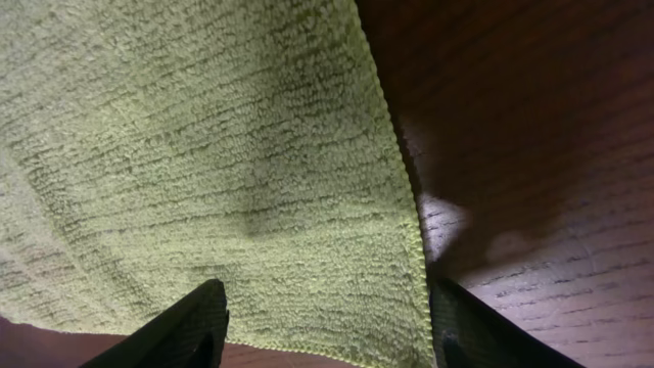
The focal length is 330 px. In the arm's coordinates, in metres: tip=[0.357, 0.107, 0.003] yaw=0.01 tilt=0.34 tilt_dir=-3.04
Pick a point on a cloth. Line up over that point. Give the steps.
Cloth: pixel (200, 159)
Spot straight below the gripper: (335, 278)
Offset right in the image ≈ -0.044 m
Offset up in the image ≈ 0.034 m
Image right, in the arm's axes = (cos(yaw), sin(yaw)) = (cos(0.01), sin(0.01)) = (1.000, 0.010)
Image up, in the arm's axes = (-sin(yaw), cos(yaw)) = (-0.010, 1.000)
Move = offset right × image right + offset up × image up = -0.044 × (1.000, 0.010) + 0.034 × (-0.010, 1.000) = (-0.044, 0.034) m
Goal = tip + move = (0.357, 0.107) + (-0.044, 0.034) = (0.313, 0.141) m
Length of the move = √((-0.044)² + 0.034²) = 0.056 m
Lined up before moving (within 0.02 m)? 0.056 ≥ 0.02, so no
